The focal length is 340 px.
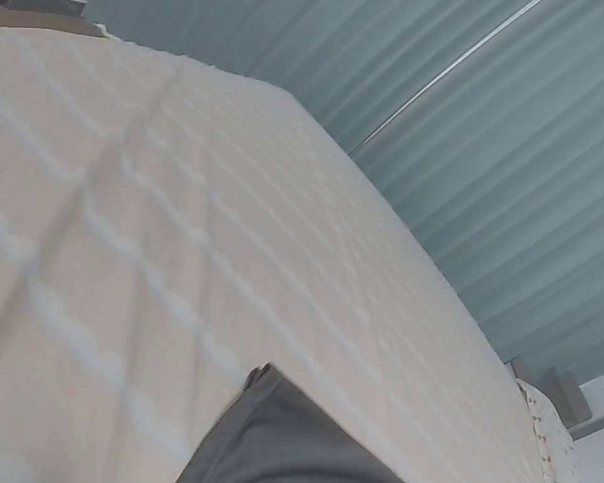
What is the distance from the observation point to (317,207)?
580 millimetres

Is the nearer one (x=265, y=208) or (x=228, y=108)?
(x=265, y=208)

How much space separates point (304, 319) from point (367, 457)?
0.484ft

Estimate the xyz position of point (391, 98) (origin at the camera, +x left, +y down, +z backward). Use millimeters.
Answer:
(-356, -584, -1353)

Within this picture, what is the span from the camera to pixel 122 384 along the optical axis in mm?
159

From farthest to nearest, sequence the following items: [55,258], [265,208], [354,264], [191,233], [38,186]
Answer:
[354,264]
[265,208]
[191,233]
[38,186]
[55,258]

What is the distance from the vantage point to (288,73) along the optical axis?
4.668 ft

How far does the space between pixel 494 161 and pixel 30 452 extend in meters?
1.57

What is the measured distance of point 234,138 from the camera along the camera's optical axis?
52.0 centimetres

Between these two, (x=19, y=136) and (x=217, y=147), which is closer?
(x=19, y=136)

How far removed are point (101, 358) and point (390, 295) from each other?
504mm

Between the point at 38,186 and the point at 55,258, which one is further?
the point at 38,186

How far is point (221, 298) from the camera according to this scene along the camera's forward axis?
0.27m

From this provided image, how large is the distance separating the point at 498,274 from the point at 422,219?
432 mm

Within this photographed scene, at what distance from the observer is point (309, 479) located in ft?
0.64

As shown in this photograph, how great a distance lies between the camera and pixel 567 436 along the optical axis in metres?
1.08

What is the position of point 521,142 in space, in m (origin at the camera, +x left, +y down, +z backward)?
(-0.872, -0.436, -1.258)

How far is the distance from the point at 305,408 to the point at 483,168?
1.40 m

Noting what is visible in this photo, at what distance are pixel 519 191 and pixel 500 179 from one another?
0.323 feet

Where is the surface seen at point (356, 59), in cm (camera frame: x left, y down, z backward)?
(-22.3, -74.3, -133.9)

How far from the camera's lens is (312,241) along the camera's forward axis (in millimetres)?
472

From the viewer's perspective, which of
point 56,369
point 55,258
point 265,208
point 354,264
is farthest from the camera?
point 354,264

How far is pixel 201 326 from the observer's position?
232 millimetres
